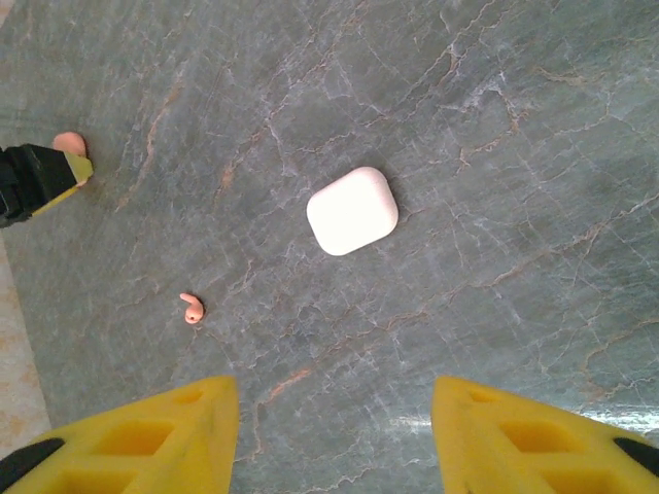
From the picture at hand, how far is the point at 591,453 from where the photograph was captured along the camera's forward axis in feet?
0.196

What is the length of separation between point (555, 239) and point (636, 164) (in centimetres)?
4.7

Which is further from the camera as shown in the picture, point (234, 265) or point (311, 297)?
point (234, 265)

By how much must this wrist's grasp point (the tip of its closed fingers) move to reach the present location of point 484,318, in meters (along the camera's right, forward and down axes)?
(0.085, 0.134, 0.007)

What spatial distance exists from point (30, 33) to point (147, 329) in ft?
1.321

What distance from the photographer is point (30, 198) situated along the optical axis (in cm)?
38.9

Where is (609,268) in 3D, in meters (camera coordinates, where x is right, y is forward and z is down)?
(0.132, 0.190, 0.012)

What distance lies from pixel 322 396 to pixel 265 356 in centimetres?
6.1

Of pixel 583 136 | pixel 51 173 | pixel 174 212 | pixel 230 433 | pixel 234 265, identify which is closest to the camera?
pixel 230 433

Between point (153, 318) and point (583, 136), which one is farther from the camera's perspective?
point (153, 318)

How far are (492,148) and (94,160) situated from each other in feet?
1.399

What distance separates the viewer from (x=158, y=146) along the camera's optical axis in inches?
14.88

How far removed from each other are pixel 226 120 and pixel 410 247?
0.603ft

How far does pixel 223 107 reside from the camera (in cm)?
32.2

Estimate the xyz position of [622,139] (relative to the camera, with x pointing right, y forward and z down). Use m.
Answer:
(0.132, 0.181, -0.047)

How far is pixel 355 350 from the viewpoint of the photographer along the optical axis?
0.280m

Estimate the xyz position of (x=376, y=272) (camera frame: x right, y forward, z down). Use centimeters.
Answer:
(2.8, 26.3, 1.9)

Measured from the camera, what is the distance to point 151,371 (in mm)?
437

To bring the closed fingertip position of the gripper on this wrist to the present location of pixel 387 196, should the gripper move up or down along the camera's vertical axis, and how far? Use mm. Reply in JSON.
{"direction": "up", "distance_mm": 63}

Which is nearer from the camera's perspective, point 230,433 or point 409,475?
point 230,433

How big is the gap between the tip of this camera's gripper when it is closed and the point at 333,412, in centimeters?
22.5

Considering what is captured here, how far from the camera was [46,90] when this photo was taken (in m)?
0.493

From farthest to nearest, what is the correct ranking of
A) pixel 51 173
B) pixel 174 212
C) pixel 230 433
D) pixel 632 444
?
pixel 51 173
pixel 174 212
pixel 230 433
pixel 632 444

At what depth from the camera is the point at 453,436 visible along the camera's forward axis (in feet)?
0.256

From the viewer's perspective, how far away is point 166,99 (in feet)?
1.191

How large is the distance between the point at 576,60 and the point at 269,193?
0.208 meters

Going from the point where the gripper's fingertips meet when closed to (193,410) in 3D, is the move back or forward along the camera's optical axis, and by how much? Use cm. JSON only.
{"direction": "back", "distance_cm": 2.0}
